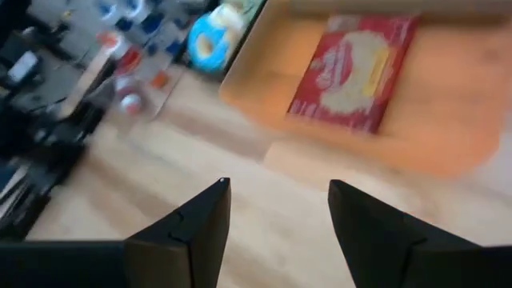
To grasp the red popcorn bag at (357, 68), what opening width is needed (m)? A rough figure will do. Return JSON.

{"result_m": 0.10}

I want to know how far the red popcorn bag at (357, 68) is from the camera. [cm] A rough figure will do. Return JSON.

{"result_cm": 30}

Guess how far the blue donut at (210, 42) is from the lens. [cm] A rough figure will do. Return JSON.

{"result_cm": 35}

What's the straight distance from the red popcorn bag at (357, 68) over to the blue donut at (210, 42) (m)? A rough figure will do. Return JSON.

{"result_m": 0.19}

